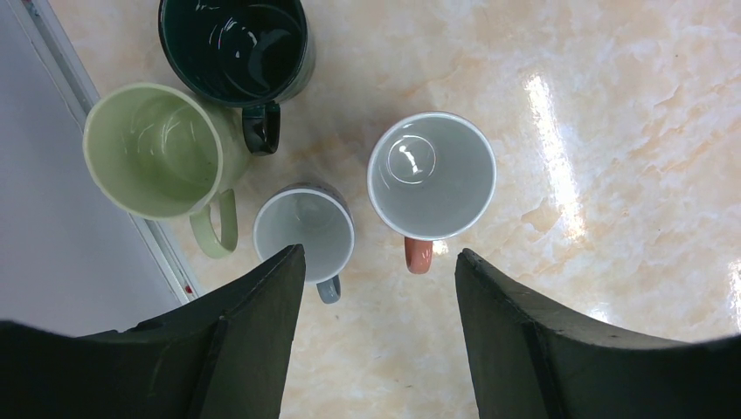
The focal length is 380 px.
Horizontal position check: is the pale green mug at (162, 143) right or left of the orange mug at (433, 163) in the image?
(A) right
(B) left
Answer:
B
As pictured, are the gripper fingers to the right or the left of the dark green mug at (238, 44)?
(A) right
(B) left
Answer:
A
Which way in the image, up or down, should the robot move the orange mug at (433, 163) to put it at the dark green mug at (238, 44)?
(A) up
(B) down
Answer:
A
